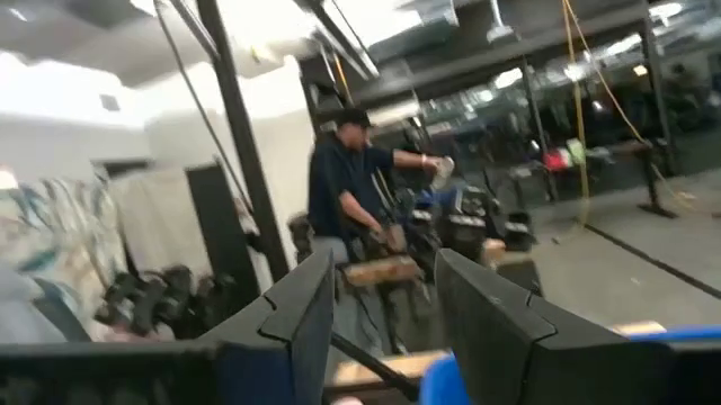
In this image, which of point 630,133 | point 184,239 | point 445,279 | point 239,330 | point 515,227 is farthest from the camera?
point 630,133

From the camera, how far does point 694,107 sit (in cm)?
404.7

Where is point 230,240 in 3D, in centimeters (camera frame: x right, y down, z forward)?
(-133.0, 41.0, 382.6)

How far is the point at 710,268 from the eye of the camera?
253.7cm

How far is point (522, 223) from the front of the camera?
53.5 cm

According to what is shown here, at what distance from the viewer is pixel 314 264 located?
0.300 feet

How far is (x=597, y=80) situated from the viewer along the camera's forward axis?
13.928ft

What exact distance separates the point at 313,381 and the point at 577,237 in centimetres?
438.1

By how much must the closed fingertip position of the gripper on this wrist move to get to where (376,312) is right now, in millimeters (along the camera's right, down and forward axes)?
(90, 577, 1856)

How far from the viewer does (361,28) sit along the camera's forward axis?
3380mm

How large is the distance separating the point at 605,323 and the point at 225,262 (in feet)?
10.823

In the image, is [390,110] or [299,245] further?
[390,110]

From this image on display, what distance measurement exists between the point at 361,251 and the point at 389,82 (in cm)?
334.1

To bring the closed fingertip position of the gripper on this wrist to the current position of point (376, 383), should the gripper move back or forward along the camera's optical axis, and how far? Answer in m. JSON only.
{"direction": "forward", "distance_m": 0.730}

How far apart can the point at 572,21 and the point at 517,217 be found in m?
4.791

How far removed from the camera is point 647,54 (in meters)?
4.088

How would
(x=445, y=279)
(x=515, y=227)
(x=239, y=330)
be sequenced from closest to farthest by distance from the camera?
(x=239, y=330) < (x=445, y=279) < (x=515, y=227)

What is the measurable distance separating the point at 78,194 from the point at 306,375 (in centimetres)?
311.5

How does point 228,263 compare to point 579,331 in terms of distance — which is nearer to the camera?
point 579,331

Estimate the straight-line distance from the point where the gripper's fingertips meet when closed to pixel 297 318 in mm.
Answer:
50

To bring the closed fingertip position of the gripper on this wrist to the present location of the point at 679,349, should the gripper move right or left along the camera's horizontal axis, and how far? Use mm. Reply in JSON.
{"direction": "right", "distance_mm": 23}

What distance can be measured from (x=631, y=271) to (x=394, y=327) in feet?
6.797

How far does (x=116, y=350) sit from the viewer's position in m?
0.035

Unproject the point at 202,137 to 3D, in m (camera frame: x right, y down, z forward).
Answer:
(-1.595, -0.647, 3.753)

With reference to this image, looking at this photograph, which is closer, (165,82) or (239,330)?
(239,330)

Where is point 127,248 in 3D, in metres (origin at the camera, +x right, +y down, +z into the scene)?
(-1.845, 0.379, 2.925)

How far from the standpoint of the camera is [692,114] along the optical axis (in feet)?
13.324
